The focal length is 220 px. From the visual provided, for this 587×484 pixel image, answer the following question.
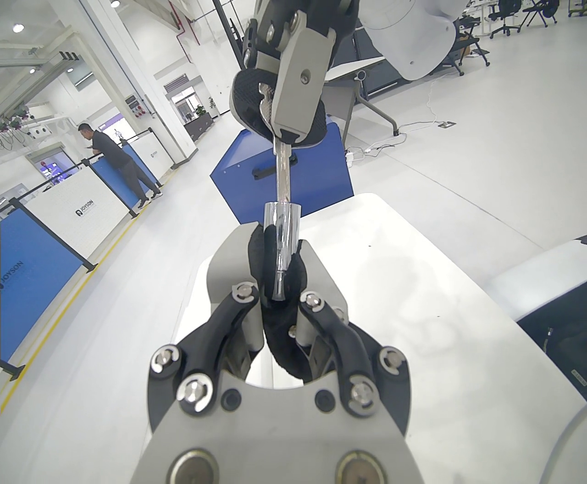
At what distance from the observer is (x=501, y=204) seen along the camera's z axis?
1.154 meters

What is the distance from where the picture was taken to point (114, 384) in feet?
4.183

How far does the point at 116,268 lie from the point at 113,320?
3.424 ft

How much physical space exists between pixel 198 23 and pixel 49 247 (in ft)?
20.181

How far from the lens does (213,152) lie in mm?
5345

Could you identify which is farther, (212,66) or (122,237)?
(212,66)

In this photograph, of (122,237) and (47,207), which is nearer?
(47,207)

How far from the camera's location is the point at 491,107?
6.426 ft

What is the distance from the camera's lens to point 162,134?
16.774ft

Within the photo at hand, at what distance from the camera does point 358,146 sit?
2.433 metres

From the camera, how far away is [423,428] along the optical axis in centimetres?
24.5

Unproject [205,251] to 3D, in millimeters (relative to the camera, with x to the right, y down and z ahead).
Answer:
(-707, 50, 2046)

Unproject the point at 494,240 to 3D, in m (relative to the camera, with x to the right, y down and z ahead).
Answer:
(1.054, -0.026, 1.025)

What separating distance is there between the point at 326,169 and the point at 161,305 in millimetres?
1632

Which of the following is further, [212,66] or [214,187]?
[212,66]

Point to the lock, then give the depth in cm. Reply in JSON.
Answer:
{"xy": [282, 229], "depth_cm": 11.2}

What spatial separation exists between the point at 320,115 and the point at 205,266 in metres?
0.660

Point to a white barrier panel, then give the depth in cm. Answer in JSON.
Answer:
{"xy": [85, 208], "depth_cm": 314.7}

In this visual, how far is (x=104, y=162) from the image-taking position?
362.3 centimetres
